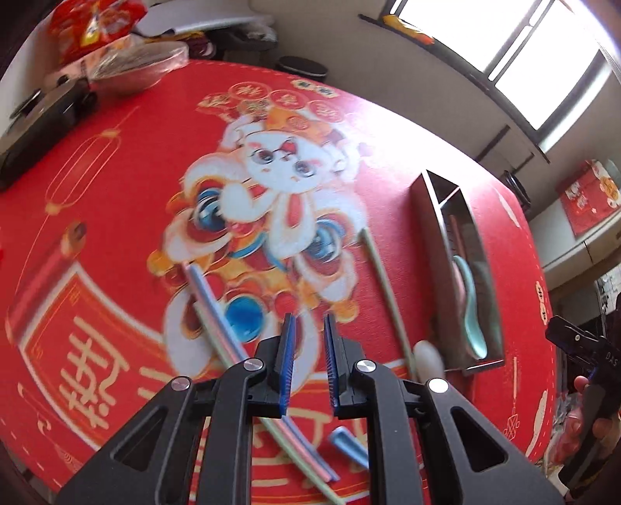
[request] Does the point at (383,281) appear deeper in the image than the point at (392,206)? Write 1 for yes and 0 for no.
[reply] 0
[request] Does the point at (124,263) appear deeper in the image than the point at (365,274)? Write 1 for yes and 0 for no.
[reply] 0
[request] Does the point at (206,178) appear deeper in the image than the point at (124,305)? Write 1 for yes and 0 for no.
[reply] 1
[request] Distance of the point at (482,391) from the lens (m)?
[reply] 0.217m.
